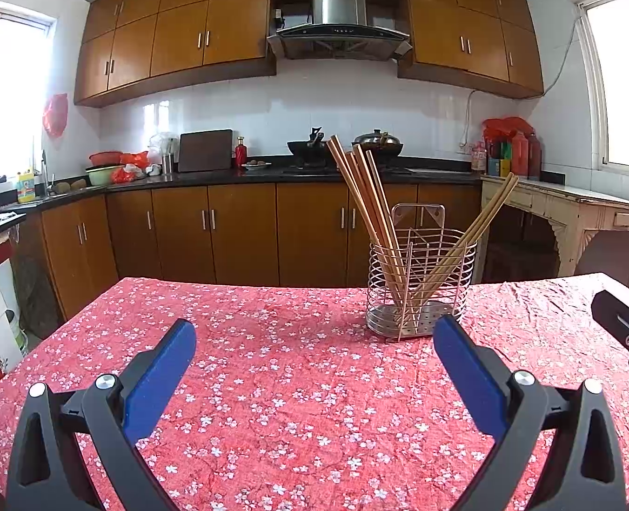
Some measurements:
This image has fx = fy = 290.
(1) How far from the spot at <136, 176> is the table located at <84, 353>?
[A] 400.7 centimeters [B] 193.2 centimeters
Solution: [B] 193.2 centimeters
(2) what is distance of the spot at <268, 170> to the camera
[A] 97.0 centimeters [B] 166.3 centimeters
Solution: [B] 166.3 centimeters
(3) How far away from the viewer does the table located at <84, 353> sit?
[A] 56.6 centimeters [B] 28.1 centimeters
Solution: [B] 28.1 centimeters
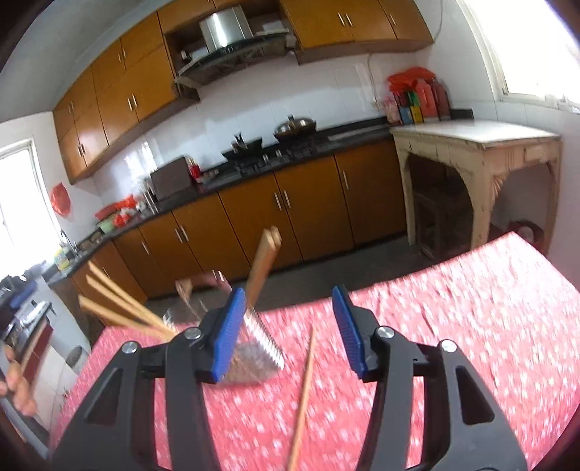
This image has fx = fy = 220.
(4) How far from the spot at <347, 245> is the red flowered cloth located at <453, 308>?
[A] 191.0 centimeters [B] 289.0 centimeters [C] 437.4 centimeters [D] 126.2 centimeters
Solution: [D] 126.2 centimeters
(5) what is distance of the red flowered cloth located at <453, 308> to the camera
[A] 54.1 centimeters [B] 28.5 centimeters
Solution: [B] 28.5 centimeters
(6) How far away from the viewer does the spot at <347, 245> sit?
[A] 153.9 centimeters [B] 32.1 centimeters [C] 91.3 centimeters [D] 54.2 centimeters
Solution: [A] 153.9 centimeters
